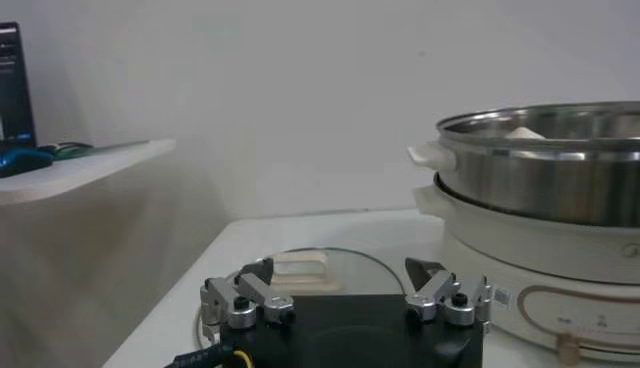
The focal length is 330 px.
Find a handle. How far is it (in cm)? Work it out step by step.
Location: (430, 155)
Opposite edges: (410, 156), (455, 156)
Size in pixels = 455 - 410 = 45 px
Actual size ≈ 5.0 cm
Distance from the camera = focal length · actual size / size in pixels = 330 · 5.0 / 45 = 36.7 cm
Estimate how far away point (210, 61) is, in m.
0.667
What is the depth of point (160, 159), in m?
0.733
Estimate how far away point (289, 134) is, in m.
0.703
